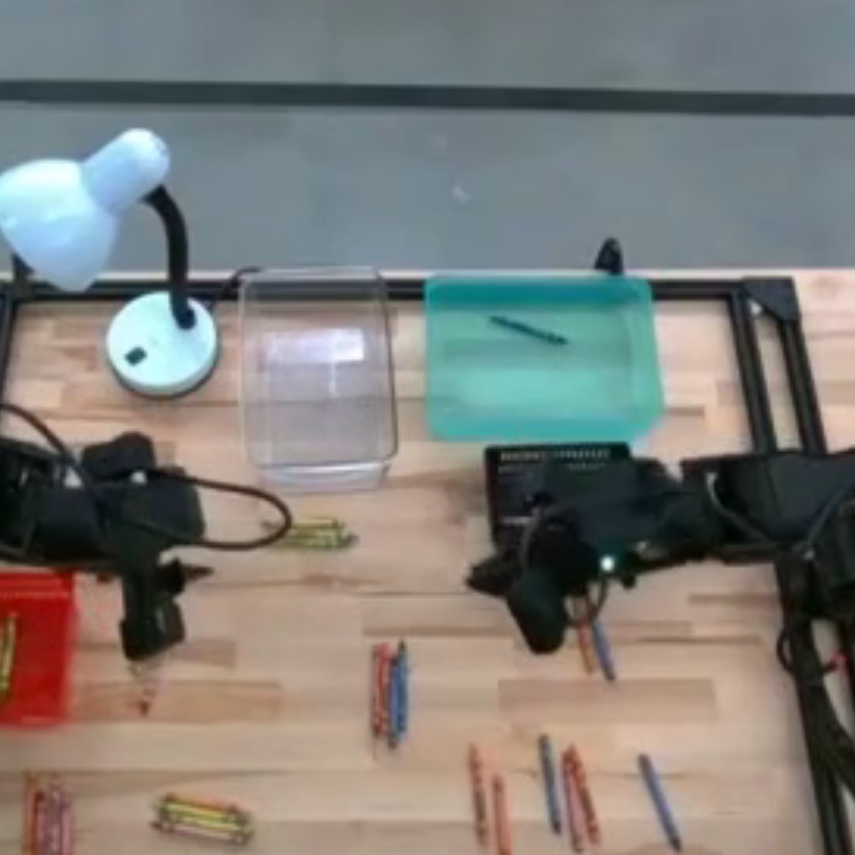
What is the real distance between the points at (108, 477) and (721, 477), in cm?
48.7
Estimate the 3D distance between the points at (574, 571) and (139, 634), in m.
0.348
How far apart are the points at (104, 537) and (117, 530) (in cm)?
1.2
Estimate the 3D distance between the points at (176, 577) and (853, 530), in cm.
59.9
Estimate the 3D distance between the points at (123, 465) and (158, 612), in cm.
13.0
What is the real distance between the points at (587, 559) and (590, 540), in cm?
1.5
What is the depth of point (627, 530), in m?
0.698
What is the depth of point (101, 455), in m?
0.842
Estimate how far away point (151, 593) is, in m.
0.792
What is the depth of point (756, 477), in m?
0.731
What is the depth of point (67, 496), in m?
0.674
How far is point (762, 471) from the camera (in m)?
0.732
